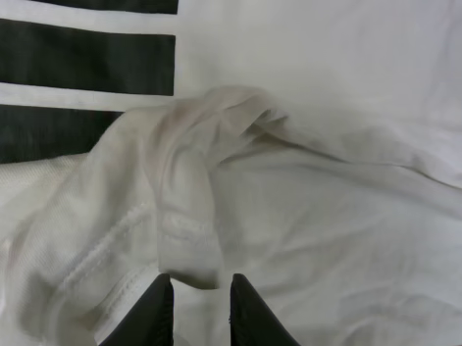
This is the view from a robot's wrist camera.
in-plane offset from the tool axis to the white fabric at 202,197: 0mm to the right, then 11mm up
the white fabric at 202,197 ahead of fingertips along the gripper's pointing direction: 36mm
